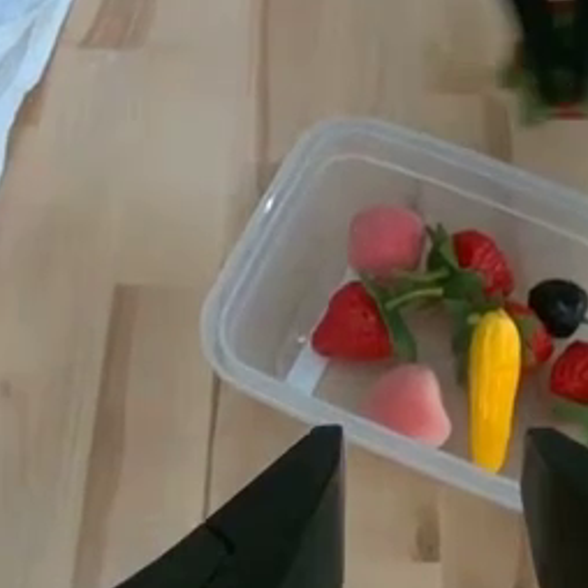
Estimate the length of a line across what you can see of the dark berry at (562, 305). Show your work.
Physical size ~ 2.3 cm
Edges: (542, 281), (579, 326)
Apparent size = sqrt((579 - 542)**2 + (326 - 281)**2) = 58 px
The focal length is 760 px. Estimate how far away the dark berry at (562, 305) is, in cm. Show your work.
Depth = focal length * physical size / apparent size = 760 * 2.3 / 58 = 30.1 cm
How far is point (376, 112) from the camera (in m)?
0.364
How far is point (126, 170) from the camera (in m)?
0.337
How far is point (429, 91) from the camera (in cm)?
37.3
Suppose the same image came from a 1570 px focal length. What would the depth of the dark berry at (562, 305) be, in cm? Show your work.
Depth = focal length * physical size / apparent size = 1570 * 2.3 / 58 = 62.3 cm
